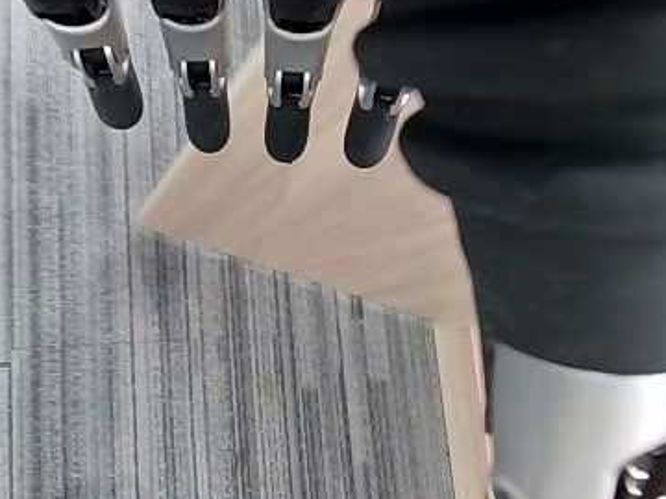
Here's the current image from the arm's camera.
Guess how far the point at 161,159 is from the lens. approx. 0.55 meters
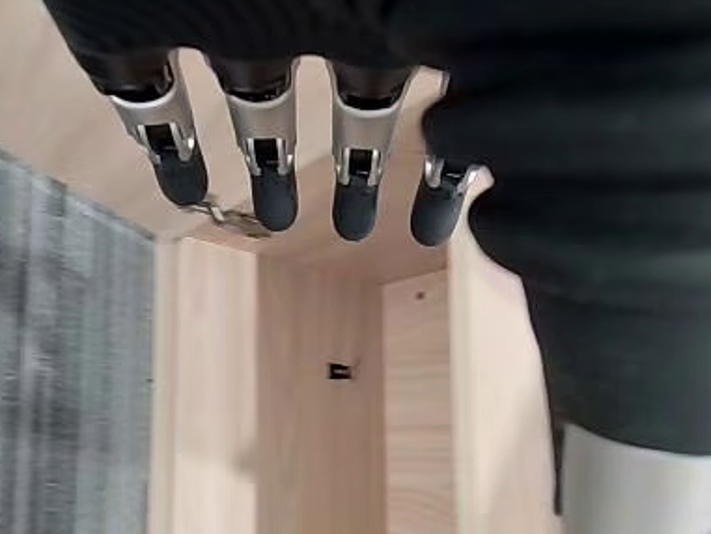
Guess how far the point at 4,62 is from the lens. approx. 0.40 meters
